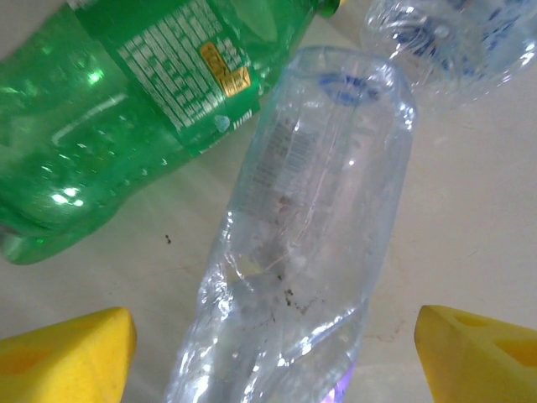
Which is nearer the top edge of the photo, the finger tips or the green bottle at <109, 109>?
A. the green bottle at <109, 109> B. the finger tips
A
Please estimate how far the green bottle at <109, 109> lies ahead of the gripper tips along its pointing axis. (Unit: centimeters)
2.4 centimeters.
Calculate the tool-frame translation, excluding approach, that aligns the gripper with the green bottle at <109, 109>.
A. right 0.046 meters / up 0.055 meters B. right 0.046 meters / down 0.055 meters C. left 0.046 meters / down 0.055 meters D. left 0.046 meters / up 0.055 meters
D
